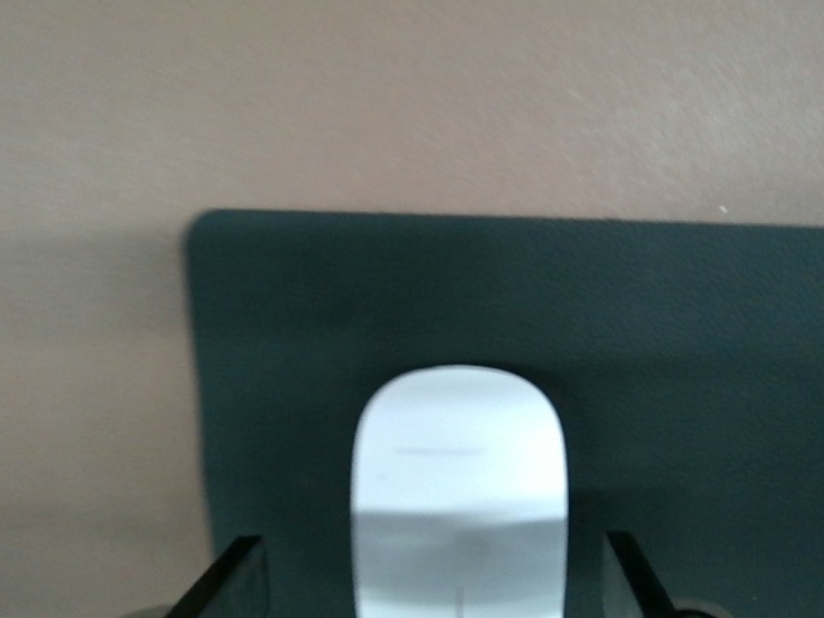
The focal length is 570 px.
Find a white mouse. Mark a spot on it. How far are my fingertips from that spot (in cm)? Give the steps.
Where the fingertips would meet: at (438, 544), depth ≈ 16.4 cm
White mouse: at (458, 470), depth ≈ 15.1 cm
Forward = object depth - fingertip depth = 15.1 - 16.4 = -1.3 cm
Right of the fingertips ≈ 0.6 cm
Down from the fingertips ≈ -2.5 cm
Straight-line distance = √(forward² + right² + down²) = √((-1.3)² + 0.6² + (-2.5)²) = 2.9 cm
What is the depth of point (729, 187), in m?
0.152
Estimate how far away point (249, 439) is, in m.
0.171
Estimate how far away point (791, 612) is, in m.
0.180
